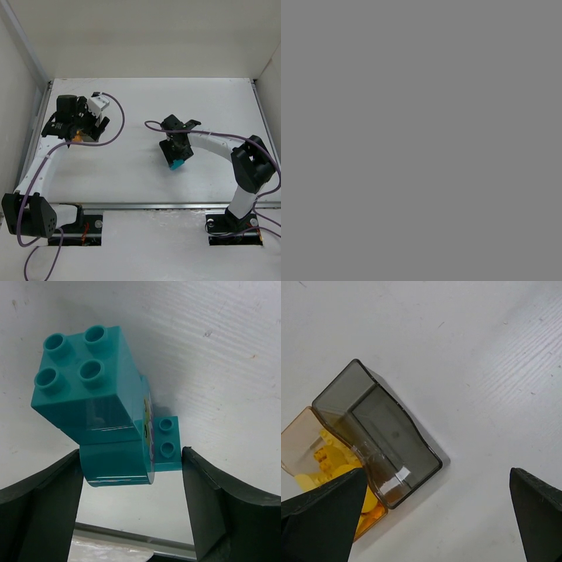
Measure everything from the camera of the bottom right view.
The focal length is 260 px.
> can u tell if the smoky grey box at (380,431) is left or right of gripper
Left
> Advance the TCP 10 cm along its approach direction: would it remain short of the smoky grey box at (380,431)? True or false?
True
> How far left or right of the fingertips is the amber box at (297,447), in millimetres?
Left by 198 mm
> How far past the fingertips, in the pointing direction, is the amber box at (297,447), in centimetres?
14.1 cm
